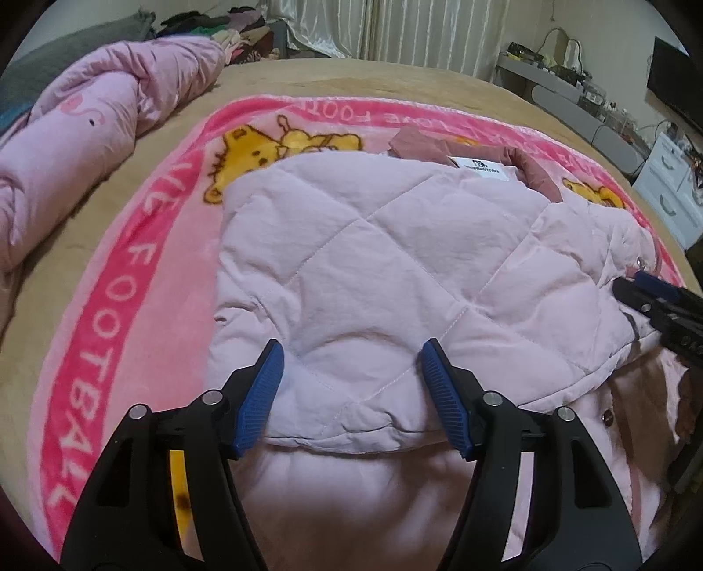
Q1. Which is further off, the pale pink quilted jacket at (387, 264) or the pink cartoon blanket at (145, 281)?
[A] the pale pink quilted jacket
[B] the pink cartoon blanket
A1. [B] the pink cartoon blanket

Q2. Given 50 cm, is the tan bed at (352, 79) nearer the camera than that?
[A] Yes
[B] No
A2. [B] No

Q3. For this image, is the spot at (483, 379) less than 20 cm away from the camera?
[A] No
[B] Yes
A3. [B] Yes

Q4. Which is further off, the spot at (367, 481) or the spot at (179, 121)?
[A] the spot at (367, 481)
[B] the spot at (179, 121)
A4. [B] the spot at (179, 121)

